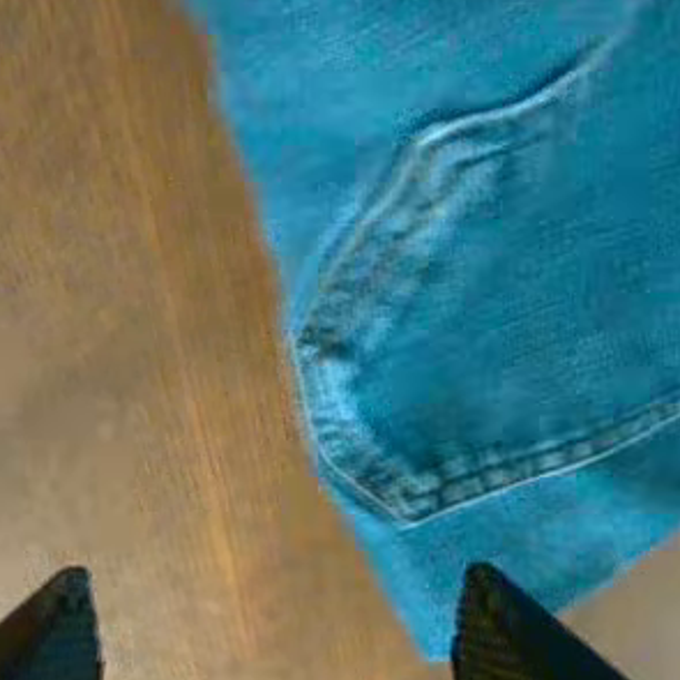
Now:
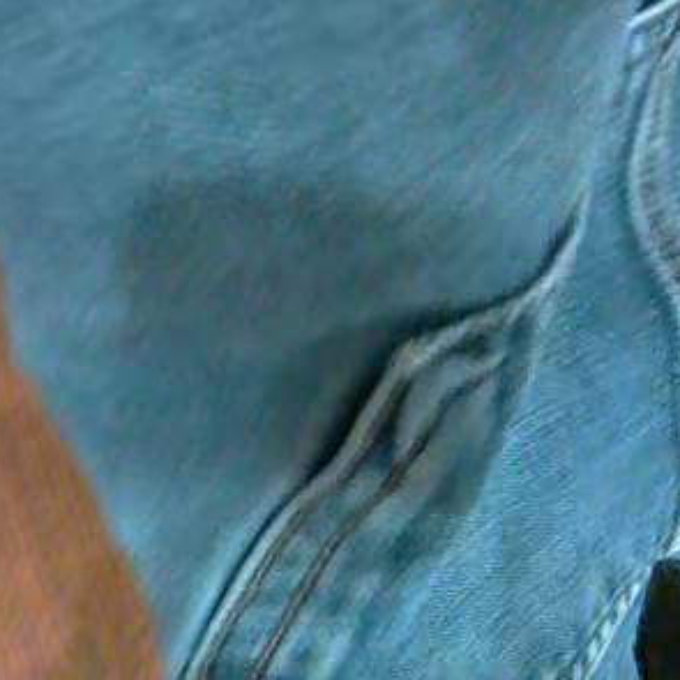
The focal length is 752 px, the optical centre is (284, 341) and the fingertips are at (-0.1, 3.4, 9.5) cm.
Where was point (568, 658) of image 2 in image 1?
[603, 424]
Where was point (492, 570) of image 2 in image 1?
[554, 339]
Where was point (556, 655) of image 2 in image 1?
[592, 419]
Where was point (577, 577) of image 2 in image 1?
[629, 368]
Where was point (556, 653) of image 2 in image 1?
[592, 417]
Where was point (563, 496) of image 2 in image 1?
[634, 300]
